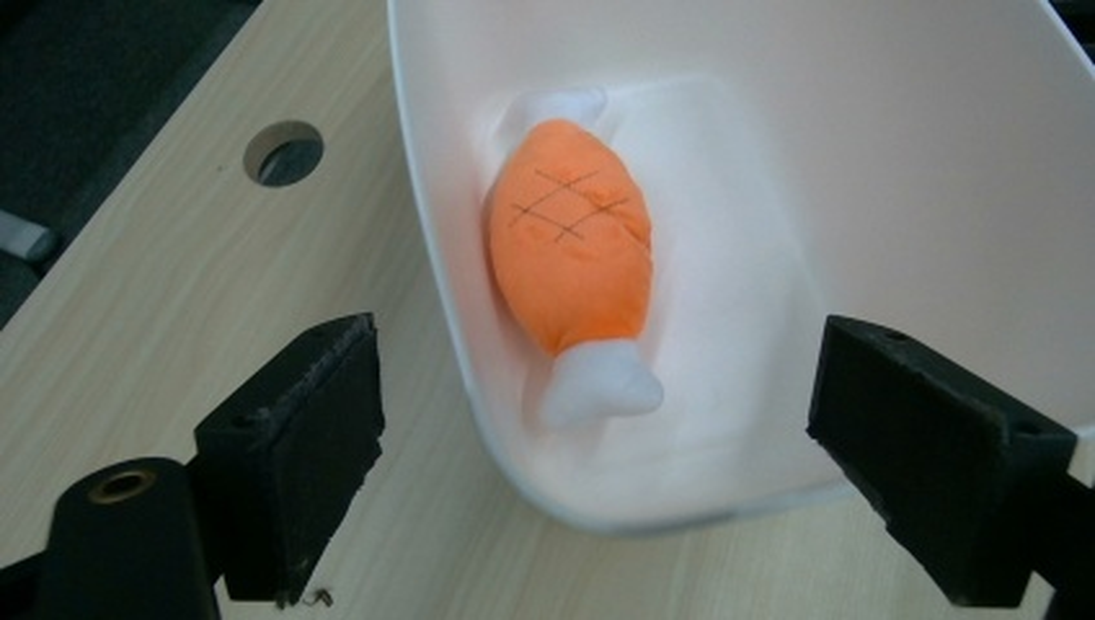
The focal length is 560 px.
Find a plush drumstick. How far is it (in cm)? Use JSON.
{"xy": [572, 264], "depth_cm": 23.2}
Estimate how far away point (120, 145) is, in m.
1.143
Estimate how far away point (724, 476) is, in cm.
25.4
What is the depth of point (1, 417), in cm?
28.6
